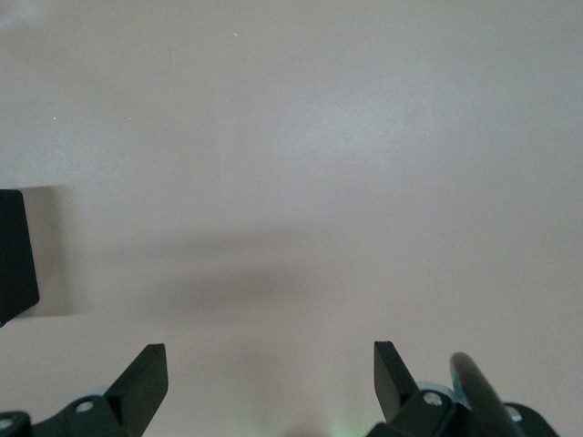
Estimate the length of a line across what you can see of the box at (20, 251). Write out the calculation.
Real size: about 22.1 cm
Endpoints: (20, 191), (20, 314)
Size in pixels = 314 - 191 = 123 px
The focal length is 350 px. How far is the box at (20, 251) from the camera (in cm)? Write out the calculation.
Depth = focal length * real size / size in pixels = 350 * 22.1 / 123 = 62.9 cm
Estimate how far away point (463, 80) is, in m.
0.603
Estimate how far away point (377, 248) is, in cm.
64.8
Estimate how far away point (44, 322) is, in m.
0.687
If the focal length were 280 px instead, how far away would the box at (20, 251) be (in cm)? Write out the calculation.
Depth = focal length * real size / size in pixels = 280 * 22.1 / 123 = 50.3 cm
